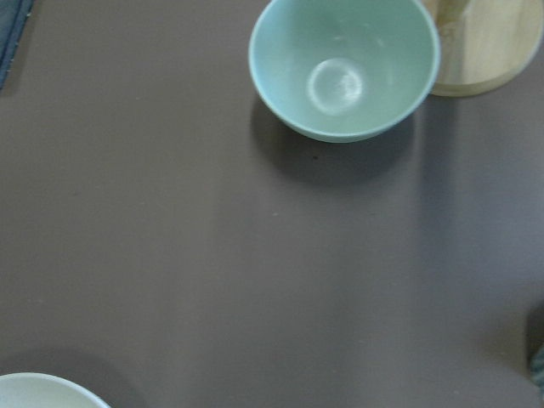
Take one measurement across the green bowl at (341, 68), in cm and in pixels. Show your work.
Actual span ≈ 13.4 cm
Edge pixels: (250, 70), (437, 70)
Span in pixels = 437 - 250 = 187 px
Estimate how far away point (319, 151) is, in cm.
32.7
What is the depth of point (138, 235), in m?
0.33
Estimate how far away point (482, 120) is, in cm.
31.8
